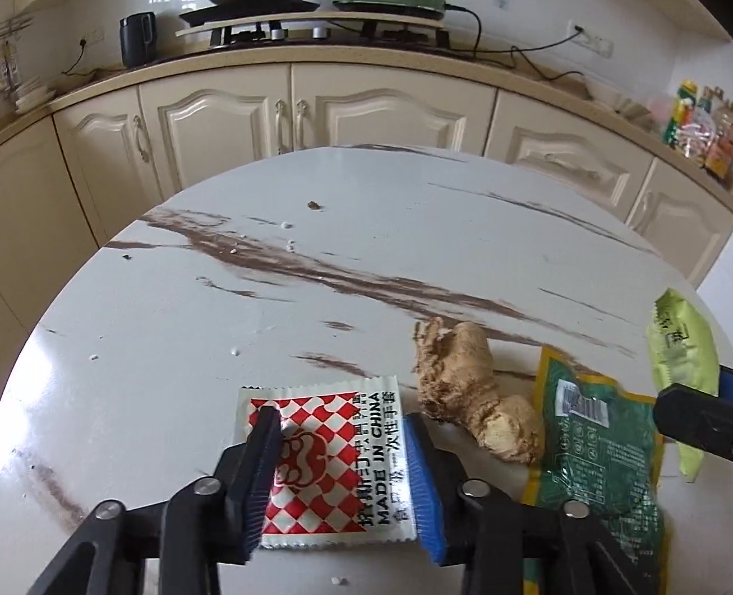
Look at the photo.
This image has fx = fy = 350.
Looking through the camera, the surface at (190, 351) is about 12 centimetres away.
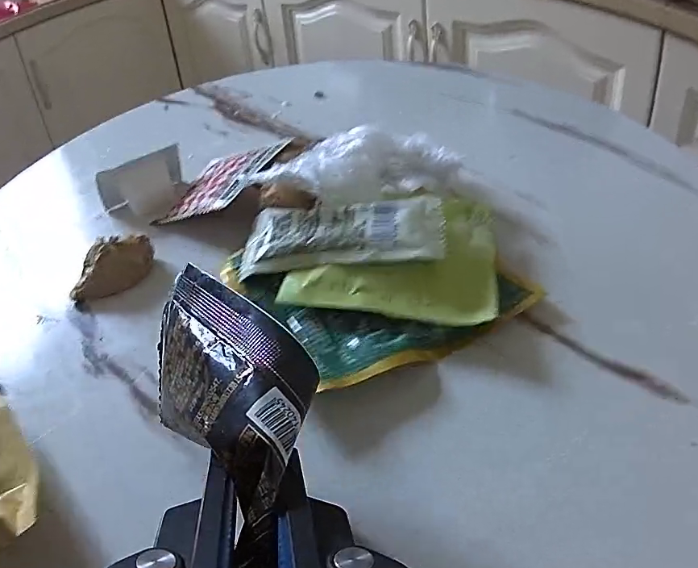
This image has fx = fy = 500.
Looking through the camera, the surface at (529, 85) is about 41 centimetres away.
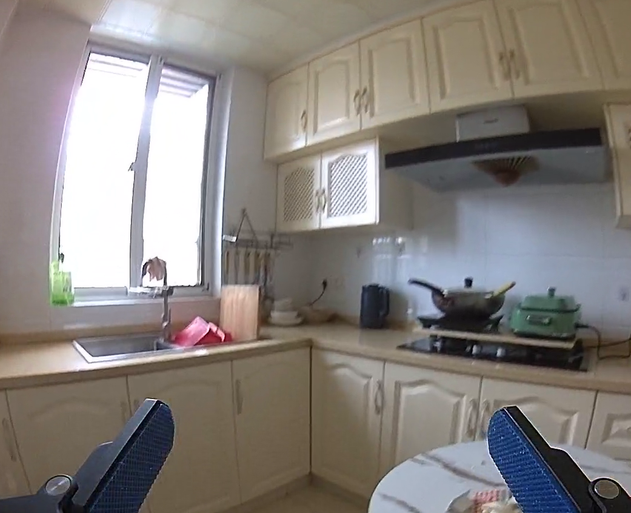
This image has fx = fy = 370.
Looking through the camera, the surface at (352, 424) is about 153 centimetres away.
